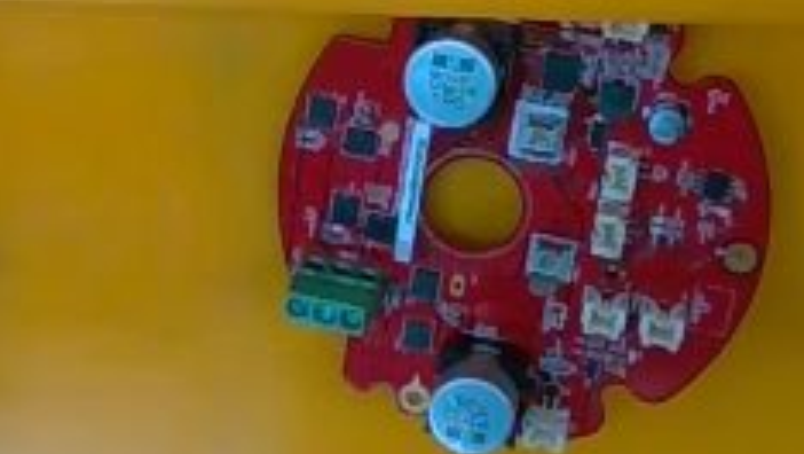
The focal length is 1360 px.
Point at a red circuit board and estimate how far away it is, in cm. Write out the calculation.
Pixel: (695, 228)
Endpoints: (283, 235), (767, 235)
Span in the image = 767 − 283 = 484 px
True span ≈ 8.9 cm
Depth = focal length × true span ÷ span in the image = 1360 × 8.9 ÷ 484 = 25.0 cm
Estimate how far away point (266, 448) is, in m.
0.272
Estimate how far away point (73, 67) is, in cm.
24.6
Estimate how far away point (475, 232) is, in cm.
25.2
